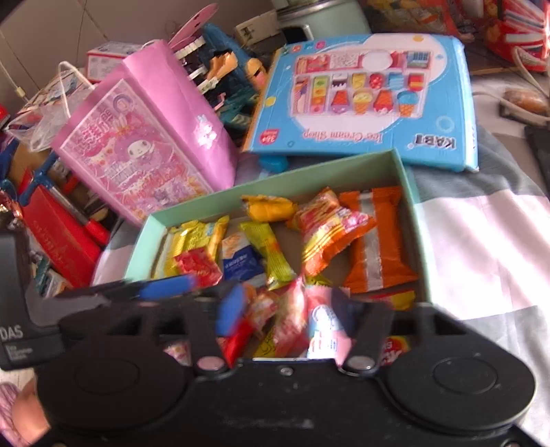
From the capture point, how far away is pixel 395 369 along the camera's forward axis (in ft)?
0.166

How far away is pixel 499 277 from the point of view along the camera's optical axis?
173 millimetres

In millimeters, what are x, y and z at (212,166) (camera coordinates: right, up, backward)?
(-111, 93, -374)

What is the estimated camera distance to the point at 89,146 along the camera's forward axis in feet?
0.969

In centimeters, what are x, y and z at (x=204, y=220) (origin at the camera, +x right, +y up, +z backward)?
(-12.1, 1.0, -37.4)

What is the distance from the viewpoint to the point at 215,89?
1.646 ft

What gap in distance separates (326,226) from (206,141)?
258 millimetres

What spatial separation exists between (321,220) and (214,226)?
174 mm

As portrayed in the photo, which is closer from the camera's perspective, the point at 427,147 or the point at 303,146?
the point at 427,147

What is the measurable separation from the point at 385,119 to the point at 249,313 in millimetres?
282

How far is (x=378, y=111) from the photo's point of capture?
296mm

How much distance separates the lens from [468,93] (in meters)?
0.242

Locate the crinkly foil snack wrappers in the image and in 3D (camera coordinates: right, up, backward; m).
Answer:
(330, 237), at (0.039, -0.009, -0.218)

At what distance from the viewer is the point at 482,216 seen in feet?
0.695

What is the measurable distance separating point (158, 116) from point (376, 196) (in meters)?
0.287

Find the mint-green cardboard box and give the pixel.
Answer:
[409,179]

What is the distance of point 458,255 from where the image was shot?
0.673ft

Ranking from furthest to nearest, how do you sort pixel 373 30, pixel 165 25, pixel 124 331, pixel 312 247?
pixel 165 25, pixel 373 30, pixel 312 247, pixel 124 331

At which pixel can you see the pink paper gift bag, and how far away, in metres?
(144, 148), 0.321 metres

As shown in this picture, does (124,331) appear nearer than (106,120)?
Yes
